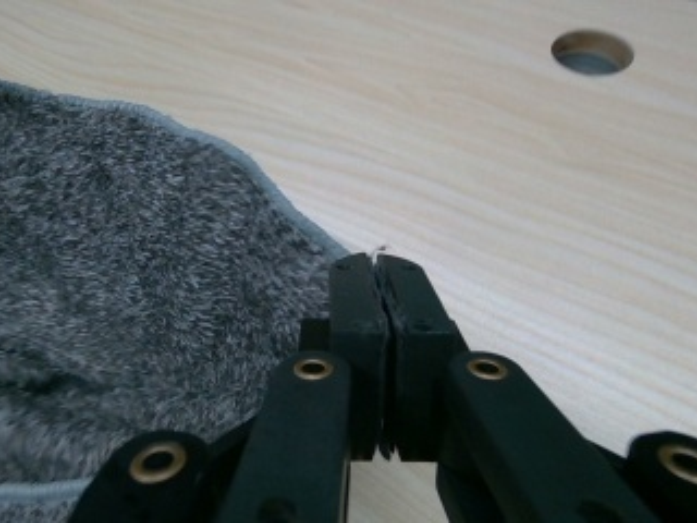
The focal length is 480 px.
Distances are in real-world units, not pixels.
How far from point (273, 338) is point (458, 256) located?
4.17 inches

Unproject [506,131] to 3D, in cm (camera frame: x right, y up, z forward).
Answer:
(9.2, 7.6, 28.0)

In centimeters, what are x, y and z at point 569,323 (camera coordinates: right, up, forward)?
(9.8, -2.8, 21.4)

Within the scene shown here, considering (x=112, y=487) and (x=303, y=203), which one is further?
(x=303, y=203)

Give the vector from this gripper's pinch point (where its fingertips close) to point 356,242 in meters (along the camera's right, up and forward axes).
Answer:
(-0.001, 0.016, 0.132)

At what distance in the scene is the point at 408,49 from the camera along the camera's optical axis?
0.330m

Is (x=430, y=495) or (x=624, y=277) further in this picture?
(x=624, y=277)

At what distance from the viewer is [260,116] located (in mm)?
304

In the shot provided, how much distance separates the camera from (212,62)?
1.116 ft

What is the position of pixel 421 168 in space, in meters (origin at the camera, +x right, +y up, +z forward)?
(0.041, 0.052, 0.269)

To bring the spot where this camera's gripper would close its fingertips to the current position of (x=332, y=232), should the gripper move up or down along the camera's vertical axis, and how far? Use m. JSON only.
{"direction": "up", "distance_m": 0.022}

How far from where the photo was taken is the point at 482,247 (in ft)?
0.782

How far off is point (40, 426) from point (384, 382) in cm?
17.7

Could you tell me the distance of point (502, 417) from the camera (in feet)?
0.206

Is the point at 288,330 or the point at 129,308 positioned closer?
the point at 288,330

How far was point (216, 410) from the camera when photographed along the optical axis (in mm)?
191

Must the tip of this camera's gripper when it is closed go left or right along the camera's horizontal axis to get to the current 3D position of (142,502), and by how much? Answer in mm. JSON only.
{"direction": "left", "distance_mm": 27}

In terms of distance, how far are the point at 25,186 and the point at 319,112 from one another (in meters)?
0.170

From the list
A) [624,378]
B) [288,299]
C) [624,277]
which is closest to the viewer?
[288,299]

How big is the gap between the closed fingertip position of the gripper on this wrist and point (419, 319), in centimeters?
3.1

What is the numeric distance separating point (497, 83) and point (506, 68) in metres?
0.017

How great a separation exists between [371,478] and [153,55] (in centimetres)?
33.1

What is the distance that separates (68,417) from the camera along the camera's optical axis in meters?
0.194

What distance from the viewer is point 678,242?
232 millimetres

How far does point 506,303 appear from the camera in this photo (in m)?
0.221

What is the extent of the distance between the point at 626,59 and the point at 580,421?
0.796ft

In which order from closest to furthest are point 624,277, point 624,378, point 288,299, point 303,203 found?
point 288,299 → point 624,378 → point 624,277 → point 303,203
